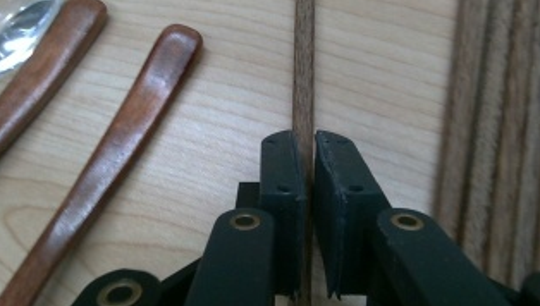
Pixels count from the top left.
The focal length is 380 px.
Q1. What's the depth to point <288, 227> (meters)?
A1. Depth: 0.076 m.

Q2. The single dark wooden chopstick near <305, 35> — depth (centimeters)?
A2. Roughly 13.2 cm from the viewpoint.

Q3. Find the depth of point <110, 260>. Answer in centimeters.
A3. Somewhere near 11.0 cm.

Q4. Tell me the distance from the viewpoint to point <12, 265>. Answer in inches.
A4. Around 4.4 in.

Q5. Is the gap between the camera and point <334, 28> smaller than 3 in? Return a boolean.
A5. False

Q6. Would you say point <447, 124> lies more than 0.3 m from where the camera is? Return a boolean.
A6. False

